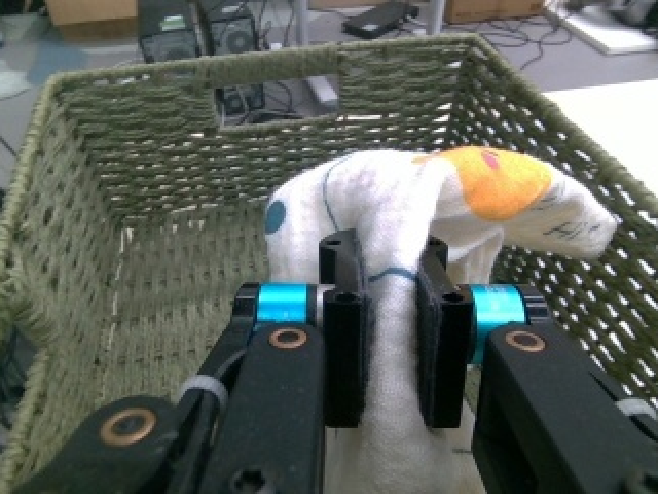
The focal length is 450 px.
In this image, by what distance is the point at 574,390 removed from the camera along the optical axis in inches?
2.31

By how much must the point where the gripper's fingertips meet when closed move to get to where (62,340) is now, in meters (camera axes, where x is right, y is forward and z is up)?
(-0.132, 0.090, -0.035)

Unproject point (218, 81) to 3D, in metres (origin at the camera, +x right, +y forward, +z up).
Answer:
(-0.067, 0.272, 0.101)

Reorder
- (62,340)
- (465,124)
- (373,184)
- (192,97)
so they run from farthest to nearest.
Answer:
(465,124)
(192,97)
(62,340)
(373,184)

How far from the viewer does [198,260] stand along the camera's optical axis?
0.309 meters

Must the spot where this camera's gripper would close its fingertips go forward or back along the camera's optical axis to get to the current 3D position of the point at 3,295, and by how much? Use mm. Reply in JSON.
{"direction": "forward", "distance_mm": 41}

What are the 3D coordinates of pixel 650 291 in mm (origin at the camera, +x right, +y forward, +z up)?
(133, 180, -18)

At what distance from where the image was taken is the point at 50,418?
0.184m

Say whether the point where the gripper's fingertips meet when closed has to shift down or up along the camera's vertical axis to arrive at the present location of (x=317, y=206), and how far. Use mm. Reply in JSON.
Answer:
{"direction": "up", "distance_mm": 18}

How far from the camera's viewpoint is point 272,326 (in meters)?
0.073

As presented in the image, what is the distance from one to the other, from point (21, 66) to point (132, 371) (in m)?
2.192

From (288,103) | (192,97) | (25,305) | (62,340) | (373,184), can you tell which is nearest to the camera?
(373,184)

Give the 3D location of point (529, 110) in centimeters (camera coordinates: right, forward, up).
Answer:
(10.9, 24.1, 7.5)

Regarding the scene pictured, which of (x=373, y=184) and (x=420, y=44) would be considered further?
(x=420, y=44)

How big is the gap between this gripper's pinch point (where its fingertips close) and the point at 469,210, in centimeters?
3.5

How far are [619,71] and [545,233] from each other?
7.349 ft

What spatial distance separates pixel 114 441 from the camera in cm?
5.3

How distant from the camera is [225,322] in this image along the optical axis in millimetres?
273

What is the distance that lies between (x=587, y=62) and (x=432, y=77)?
2100mm

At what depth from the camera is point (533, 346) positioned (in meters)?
0.069

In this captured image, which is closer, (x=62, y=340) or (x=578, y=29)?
(x=62, y=340)

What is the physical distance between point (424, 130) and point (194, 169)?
0.553 feet

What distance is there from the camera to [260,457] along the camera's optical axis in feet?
0.160

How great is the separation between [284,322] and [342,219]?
0.144 feet

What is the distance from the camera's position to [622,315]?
197 mm

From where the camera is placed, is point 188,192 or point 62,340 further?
point 188,192

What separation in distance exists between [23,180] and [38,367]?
79 mm
